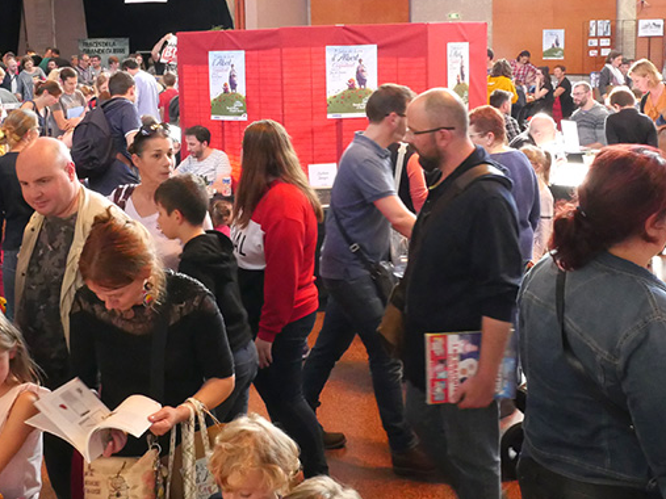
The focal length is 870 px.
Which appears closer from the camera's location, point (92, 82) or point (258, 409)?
point (258, 409)

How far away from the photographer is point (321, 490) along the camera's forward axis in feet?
5.66

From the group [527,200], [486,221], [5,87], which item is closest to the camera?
[486,221]

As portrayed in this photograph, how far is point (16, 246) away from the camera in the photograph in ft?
12.4

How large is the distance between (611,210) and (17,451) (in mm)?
1502

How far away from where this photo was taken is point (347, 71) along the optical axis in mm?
6710

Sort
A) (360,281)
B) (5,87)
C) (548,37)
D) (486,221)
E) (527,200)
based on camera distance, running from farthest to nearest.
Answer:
(548,37) → (5,87) → (527,200) → (360,281) → (486,221)

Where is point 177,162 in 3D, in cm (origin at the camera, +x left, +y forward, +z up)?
(107, 590, 60)

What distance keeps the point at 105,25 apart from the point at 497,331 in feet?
55.6

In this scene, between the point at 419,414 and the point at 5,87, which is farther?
the point at 5,87

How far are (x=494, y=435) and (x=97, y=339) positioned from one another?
1.23 meters

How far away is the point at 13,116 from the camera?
4290 mm

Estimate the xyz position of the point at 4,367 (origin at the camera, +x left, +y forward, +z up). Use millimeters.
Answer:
(849, 2223, -304)

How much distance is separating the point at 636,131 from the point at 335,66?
86.9 inches

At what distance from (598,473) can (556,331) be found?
29 centimetres

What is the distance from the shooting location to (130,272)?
205cm

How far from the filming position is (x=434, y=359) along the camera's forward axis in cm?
257

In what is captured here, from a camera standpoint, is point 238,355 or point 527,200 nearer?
point 238,355

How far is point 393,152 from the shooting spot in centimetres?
465

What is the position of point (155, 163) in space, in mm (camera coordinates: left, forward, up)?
(746, 3602, 361)

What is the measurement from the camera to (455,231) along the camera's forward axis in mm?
2516

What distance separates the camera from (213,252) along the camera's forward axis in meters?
2.55

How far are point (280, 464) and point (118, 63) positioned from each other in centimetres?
966
